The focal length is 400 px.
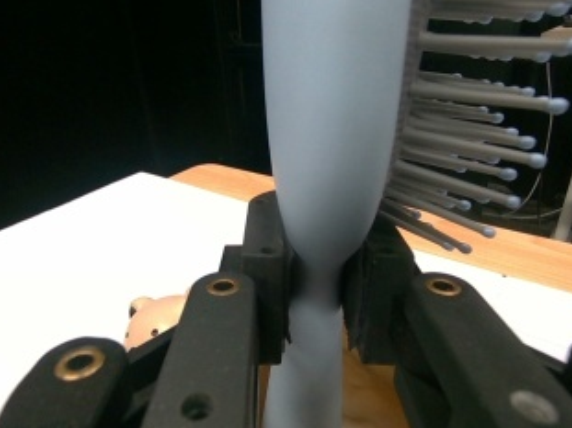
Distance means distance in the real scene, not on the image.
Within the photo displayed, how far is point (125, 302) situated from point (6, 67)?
3.025ft

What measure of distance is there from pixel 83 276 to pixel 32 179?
87.1 centimetres

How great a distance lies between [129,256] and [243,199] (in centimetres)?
14.6

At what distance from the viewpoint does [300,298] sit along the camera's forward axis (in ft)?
0.288

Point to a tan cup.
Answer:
[368, 403]

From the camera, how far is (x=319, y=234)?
7.8 cm

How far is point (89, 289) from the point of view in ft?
0.881

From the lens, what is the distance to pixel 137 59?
1.154m

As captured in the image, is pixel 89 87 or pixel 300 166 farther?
pixel 89 87

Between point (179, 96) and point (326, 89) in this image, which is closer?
point (326, 89)

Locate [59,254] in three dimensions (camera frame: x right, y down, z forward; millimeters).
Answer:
(-181, 32, 311)

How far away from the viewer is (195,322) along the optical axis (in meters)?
0.063

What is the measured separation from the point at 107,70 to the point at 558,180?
4.898 ft

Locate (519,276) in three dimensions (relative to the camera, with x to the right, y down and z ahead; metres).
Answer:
(0.167, 0.045, 0.287)

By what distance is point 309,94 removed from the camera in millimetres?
64

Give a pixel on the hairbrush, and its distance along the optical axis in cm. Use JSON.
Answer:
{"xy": [331, 135], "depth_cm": 6.6}

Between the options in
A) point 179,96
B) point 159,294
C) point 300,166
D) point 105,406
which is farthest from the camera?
point 179,96

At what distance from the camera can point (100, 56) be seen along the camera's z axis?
106.2 cm

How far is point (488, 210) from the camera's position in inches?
65.27
